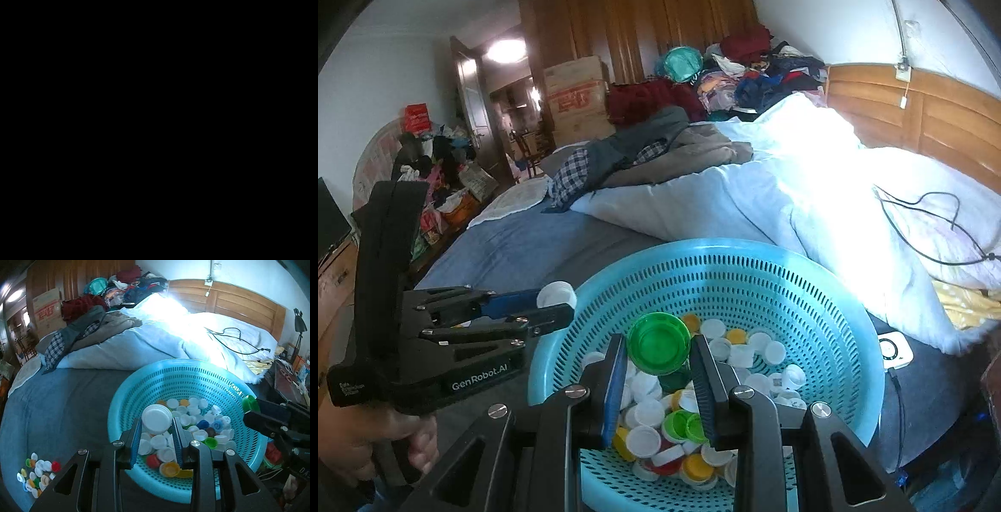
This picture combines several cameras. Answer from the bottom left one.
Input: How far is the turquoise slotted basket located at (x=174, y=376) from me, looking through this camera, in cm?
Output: The depth is 35.3 cm.
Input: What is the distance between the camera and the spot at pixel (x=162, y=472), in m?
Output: Its depth is about 0.180 m.
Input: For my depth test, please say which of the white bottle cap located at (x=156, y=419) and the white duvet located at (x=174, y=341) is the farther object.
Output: The more distant is the white duvet.
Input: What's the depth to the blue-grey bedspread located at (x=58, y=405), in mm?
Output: It's roughly 335 mm from the lens.
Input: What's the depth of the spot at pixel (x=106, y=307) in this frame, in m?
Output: The camera is 1.221 m from the spot at pixel (x=106, y=307).
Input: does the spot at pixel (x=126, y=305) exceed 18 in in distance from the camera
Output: Yes.
